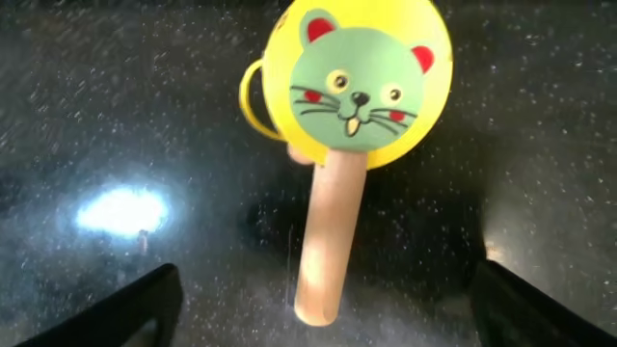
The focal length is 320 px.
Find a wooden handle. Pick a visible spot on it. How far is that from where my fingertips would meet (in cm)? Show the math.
Where the fingertips would meet: at (307, 273), depth ≈ 9.9 cm
Wooden handle: at (339, 177), depth ≈ 8.3 cm
Ahead = object depth − fingertip depth = 8.3 − 9.9 = -1.6 cm
Right of the fingertips ≈ 0.8 cm
Down from the fingertips ≈ -3.0 cm
Distance = √(ahead² + right² + down²) = √((-1.6)² + 0.8² + (-3.0)²) = 3.5 cm
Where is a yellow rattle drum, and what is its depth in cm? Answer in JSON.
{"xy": [354, 64], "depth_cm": 7.2}
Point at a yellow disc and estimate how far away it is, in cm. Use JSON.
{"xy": [406, 19], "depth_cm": 6.9}
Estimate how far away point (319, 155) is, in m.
0.081
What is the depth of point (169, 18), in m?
0.106
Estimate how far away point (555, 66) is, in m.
0.086
